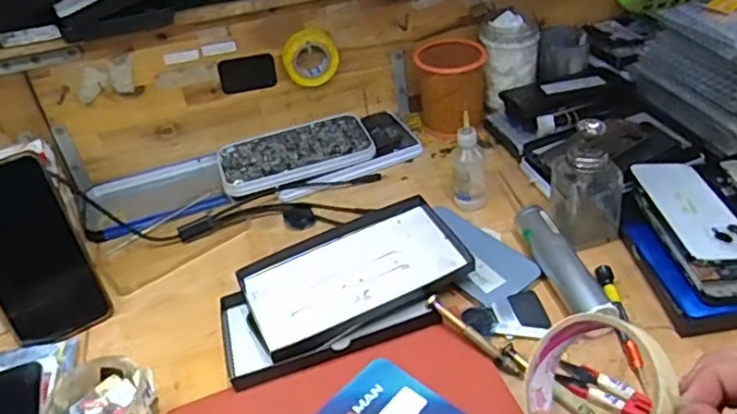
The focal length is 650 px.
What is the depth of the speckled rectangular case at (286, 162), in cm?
77.0
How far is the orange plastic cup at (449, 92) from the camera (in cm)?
79.4
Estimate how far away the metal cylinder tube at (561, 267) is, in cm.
58.1
